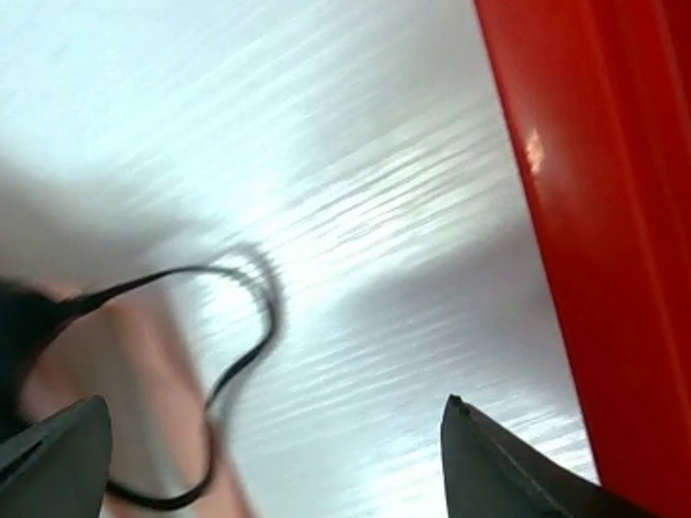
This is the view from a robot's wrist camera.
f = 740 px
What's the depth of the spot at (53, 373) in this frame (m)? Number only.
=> 0.21
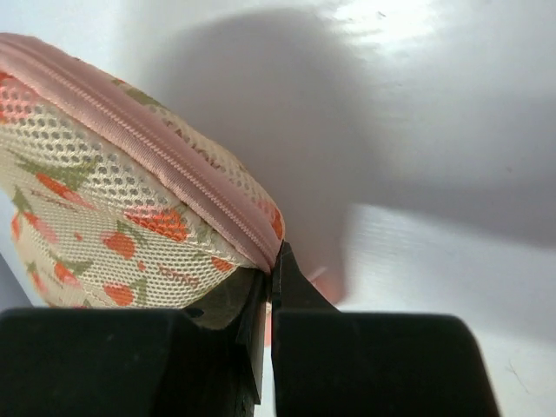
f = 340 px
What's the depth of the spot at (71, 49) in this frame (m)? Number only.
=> 0.23
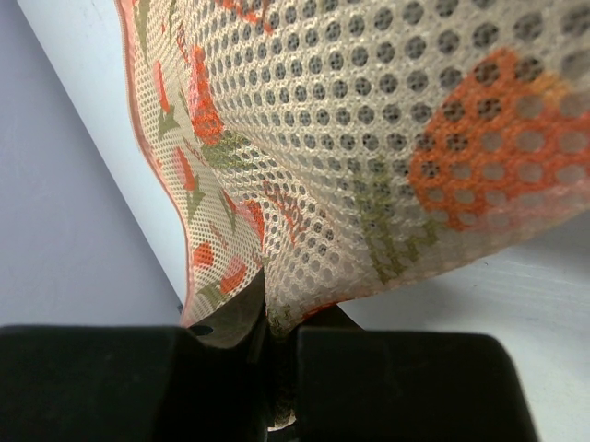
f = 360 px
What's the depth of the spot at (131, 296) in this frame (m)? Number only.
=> 0.67
